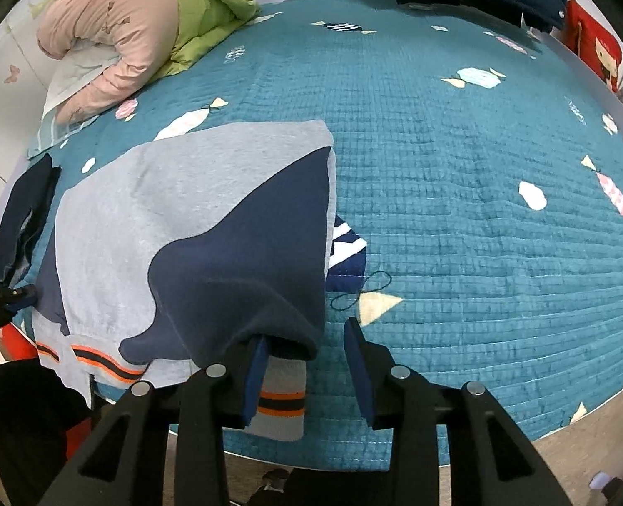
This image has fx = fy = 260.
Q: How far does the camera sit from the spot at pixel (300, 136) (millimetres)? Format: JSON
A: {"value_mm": 230}
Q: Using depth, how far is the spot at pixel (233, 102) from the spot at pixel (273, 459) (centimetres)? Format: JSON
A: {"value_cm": 42}
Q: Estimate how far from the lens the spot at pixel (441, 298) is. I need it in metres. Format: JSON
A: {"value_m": 0.17}
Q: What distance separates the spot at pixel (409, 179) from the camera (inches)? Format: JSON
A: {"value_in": 9}
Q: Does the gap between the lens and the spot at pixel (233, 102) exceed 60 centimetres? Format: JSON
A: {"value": false}
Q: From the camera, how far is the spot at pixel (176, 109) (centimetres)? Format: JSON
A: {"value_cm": 34}
